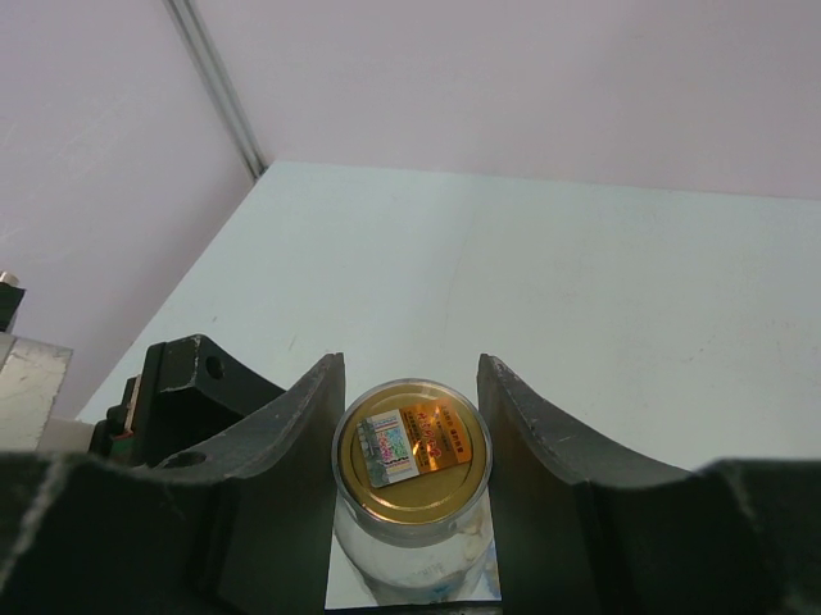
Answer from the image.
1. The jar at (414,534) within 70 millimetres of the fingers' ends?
Yes
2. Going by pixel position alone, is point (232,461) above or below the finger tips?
Below
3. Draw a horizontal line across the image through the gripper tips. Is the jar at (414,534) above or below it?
Below
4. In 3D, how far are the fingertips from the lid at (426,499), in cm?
4.3 centimetres
